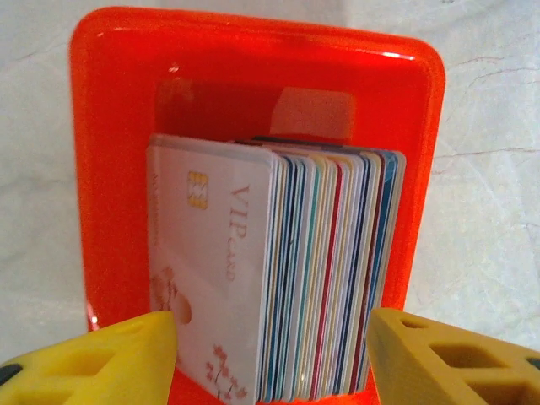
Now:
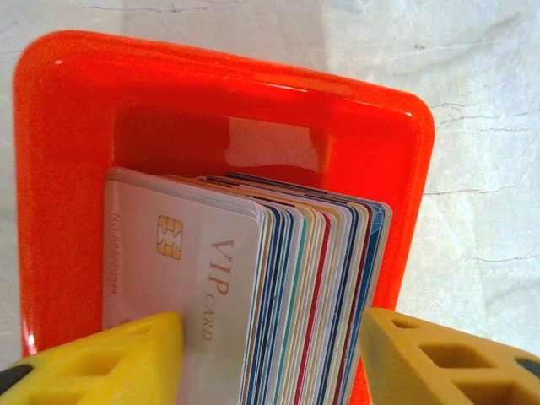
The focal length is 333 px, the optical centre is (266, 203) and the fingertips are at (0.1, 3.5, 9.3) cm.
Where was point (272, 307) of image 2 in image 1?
[289, 251]
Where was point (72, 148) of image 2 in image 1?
[117, 116]
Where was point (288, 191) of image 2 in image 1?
[307, 147]
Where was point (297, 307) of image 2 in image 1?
[314, 251]
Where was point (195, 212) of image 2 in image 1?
[217, 164]
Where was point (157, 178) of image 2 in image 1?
[188, 139]
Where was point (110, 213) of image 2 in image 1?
[151, 174]
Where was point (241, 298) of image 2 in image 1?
[257, 240]
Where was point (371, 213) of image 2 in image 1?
[384, 161]
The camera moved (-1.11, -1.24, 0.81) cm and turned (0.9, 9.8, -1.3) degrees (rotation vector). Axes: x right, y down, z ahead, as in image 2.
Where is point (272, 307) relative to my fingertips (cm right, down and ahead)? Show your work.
Same point in image 1: (289, 251)
Lens distortion: small
Corrected for the turn = (289, 251) rotated by (-0.9, -9.8, 1.3) degrees = (231, 256)
Parallax in y = 256 - 307 = -51 px
Pixels from centre = 256 - 203 = 53 px
Depth = (focal length * move down - pixels from centre * move ahead) / parallax = (333 * (-1.24) - 53 * 0.81) / (-51) = (-412.92 - 42.93) / (-51) = -455.85 / (-51) = 8.9 cm
Right of the camera = (x - centre x) * depth / focal length = (272 - 266) * 8.9 / 333 = 0.2 cm
Down from the camera = (y - centre y) * depth / focal length = (307 - 203) * 8.9 / 333 = 2.8 cm
Offset = (right, down, depth) - fingertips = (0.2, 2.8, 8.9) - (0.1, 3.5, 9.3) = (0.1, -0.7, -0.4) cm
Between the fingers? yes
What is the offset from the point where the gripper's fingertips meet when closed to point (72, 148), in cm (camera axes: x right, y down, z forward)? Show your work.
Same point in image 1: (117, 116)
Lens distortion: small
Corrected for the turn = (117, 116) rotated by (-0.9, -9.8, 1.3) degrees = (45, 109)
Parallax in y = 109 - 148 = -39 px
Pixels from centre = 109 - 203 = -94 px
Depth = (focal length * move down - pixels from centre * move ahead) / parallax = (333 * (-1.24) - (-94) * 0.81) / (-39) = (-412.92 - (-76.14)) / (-39) = -336.78 / (-39) = 8.6 cm
Right of the camera = (x - centre x) * depth / focal length = (72 - 266) * 8.6 / 333 = -5.0 cm
Down from the camera = (y - centre y) * depth / focal length = (148 - 203) * 8.6 / 333 = -1.4 cm
Offset = (right, down, depth) - fingertips = (-5.0, -1.4, 8.6) - (0.1, 3.5, 9.3) = (-5.1, -4.9, -0.7) cm
Between the fingers? no
